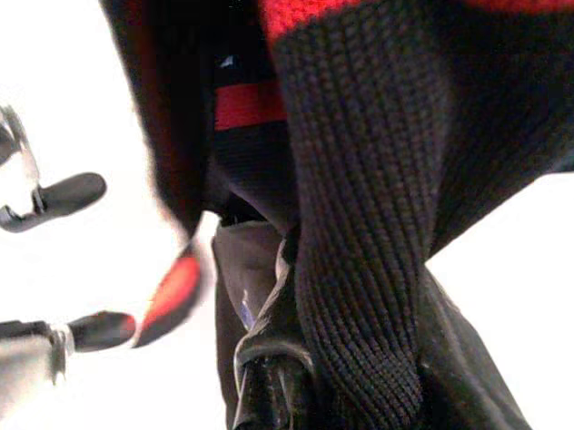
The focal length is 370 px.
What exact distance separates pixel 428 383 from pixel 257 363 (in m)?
0.026

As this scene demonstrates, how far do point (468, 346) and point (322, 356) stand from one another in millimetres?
24

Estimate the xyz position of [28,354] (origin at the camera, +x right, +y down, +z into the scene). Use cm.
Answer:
(-23.7, 12.8, 33.7)

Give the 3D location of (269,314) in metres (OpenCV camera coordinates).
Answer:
(-0.003, 0.017, 0.062)

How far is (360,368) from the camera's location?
54mm

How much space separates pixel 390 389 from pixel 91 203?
2.181 feet

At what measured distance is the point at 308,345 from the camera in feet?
0.182

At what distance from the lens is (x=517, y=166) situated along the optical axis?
55mm

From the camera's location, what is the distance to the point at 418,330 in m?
0.056

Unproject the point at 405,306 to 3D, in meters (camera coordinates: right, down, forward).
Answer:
(0.017, 0.013, 0.052)

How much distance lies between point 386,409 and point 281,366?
17mm

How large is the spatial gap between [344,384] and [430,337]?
0.049ft

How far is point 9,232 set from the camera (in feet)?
2.001

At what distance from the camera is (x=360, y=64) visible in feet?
0.160

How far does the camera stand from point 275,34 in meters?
0.052

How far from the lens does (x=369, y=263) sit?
0.166 feet

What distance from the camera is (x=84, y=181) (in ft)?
1.988

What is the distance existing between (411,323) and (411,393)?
0.012 meters
